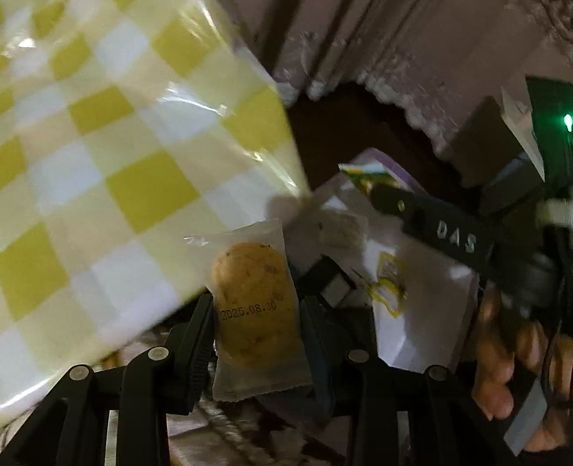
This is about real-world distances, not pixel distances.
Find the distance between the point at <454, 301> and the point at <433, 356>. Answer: Looks like 9.1 centimetres.
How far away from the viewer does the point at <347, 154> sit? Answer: Close to 123.5 centimetres.
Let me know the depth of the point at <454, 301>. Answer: Roughly 33.6 centimetres from the viewpoint.
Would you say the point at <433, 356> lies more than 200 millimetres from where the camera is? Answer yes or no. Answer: yes
